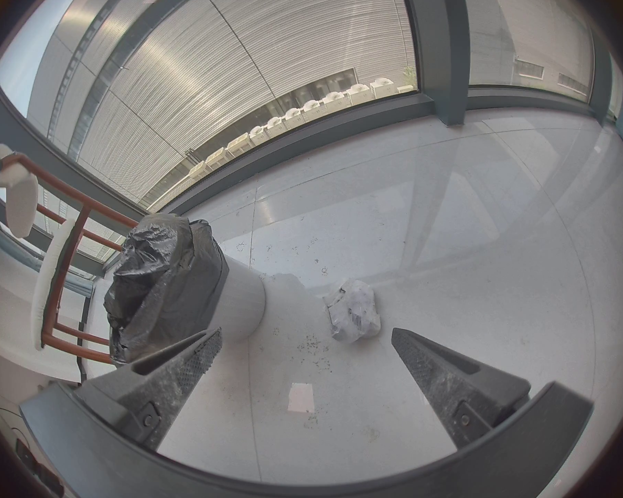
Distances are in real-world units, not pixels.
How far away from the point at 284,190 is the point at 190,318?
419 mm

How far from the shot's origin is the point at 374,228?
0.363 metres

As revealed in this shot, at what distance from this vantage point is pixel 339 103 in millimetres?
470

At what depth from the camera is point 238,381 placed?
333 millimetres

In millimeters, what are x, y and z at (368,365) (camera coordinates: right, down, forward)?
(98, 198, 267)

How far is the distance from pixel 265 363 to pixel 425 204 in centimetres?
47.4

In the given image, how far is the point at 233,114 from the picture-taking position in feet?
1.527

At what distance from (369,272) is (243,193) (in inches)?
19.53

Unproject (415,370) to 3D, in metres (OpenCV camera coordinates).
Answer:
(0.050, 0.058, 0.069)

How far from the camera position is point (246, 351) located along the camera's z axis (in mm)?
356

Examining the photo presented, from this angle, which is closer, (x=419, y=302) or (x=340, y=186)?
(x=419, y=302)

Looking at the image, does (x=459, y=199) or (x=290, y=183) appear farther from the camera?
(x=290, y=183)

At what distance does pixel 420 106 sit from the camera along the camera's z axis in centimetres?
39.7

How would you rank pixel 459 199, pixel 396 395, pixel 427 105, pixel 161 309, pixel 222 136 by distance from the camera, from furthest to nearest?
1. pixel 222 136
2. pixel 427 105
3. pixel 459 199
4. pixel 396 395
5. pixel 161 309

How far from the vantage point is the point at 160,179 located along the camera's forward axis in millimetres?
626

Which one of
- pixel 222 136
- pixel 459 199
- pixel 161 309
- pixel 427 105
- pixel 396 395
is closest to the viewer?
pixel 161 309

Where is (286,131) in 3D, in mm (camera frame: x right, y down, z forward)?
(-86, -403, 545)

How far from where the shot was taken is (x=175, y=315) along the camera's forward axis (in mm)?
172

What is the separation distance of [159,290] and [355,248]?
33.4cm

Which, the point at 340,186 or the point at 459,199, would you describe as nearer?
the point at 459,199

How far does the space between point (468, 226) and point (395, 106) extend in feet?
1.342

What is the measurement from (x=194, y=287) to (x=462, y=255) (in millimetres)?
433

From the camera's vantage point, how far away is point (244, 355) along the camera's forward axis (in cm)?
35.4
